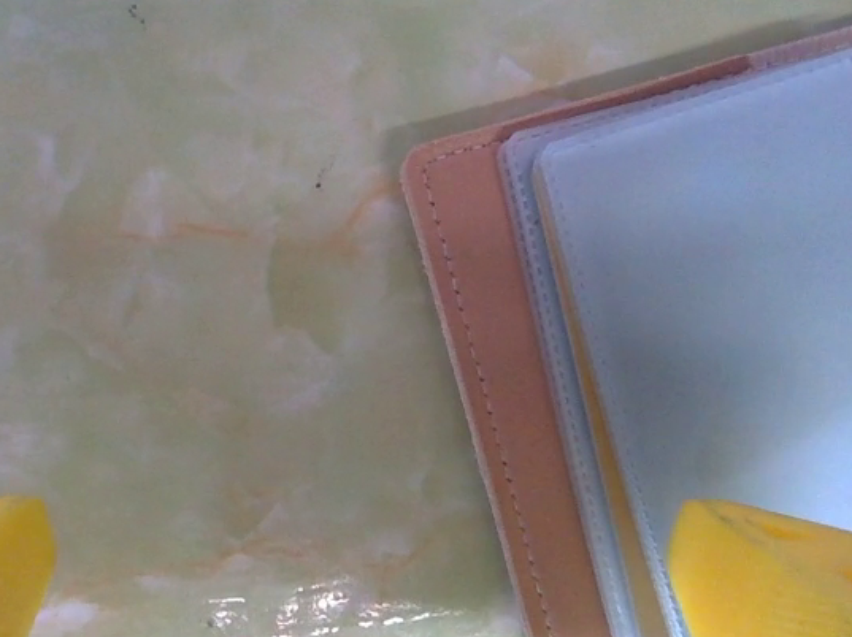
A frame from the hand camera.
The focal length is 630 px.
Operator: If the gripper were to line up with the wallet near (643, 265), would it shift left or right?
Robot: right
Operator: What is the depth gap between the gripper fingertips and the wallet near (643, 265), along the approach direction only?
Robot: 19 mm
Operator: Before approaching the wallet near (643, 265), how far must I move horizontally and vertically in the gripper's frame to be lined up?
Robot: right: 44 mm, then up: 29 mm
